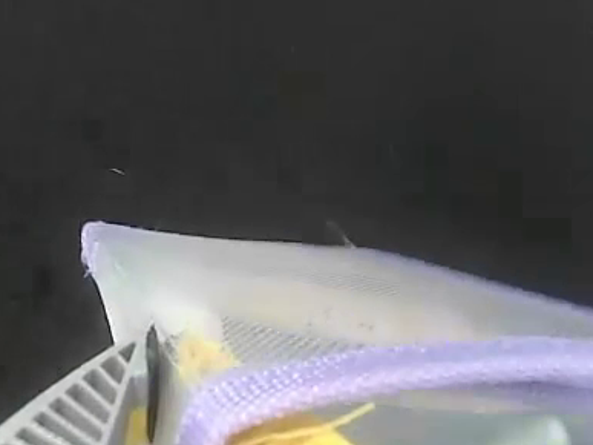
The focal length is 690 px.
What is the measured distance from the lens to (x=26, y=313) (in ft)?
0.977

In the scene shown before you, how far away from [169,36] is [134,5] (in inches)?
0.92

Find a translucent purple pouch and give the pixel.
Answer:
[452, 379]

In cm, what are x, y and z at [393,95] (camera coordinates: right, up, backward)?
(4.8, 6.3, -35.5)

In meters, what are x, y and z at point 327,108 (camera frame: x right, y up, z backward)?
(0.015, 0.057, -0.347)

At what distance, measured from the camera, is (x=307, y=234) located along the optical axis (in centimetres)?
32.1

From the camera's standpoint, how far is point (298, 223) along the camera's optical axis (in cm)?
32.5

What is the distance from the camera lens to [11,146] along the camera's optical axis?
317 millimetres

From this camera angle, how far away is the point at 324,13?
0.358 m

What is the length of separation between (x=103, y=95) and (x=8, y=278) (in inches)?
3.82

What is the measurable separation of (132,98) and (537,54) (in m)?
0.210

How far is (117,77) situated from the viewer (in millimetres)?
333

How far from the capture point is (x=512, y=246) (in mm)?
340

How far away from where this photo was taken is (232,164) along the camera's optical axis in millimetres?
331

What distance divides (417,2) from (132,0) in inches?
5.75
